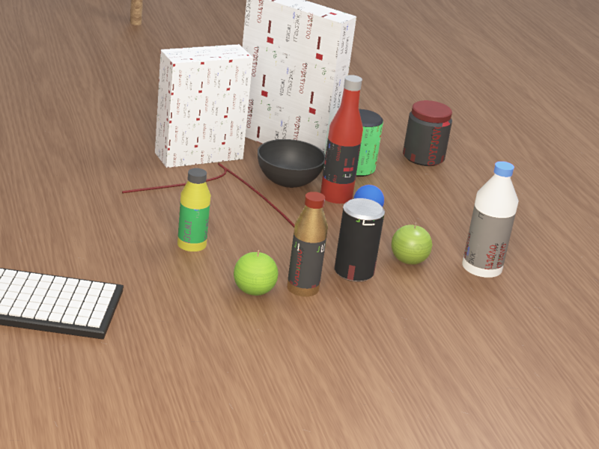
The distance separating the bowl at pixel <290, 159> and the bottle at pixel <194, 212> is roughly 0.37 m.
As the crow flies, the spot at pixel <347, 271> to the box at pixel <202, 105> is 0.46 m.
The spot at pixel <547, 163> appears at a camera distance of 2.35 m.
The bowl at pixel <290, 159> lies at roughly 2.19 m from the camera.
